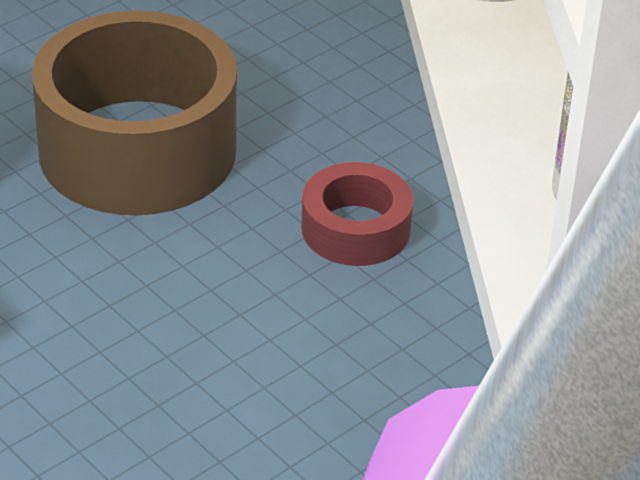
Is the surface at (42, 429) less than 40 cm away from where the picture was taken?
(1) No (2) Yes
1
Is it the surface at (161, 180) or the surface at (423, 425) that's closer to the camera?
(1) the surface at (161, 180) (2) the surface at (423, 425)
2
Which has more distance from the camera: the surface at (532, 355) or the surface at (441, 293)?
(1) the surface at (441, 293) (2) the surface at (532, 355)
1
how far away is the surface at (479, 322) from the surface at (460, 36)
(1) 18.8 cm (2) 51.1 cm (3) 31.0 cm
1
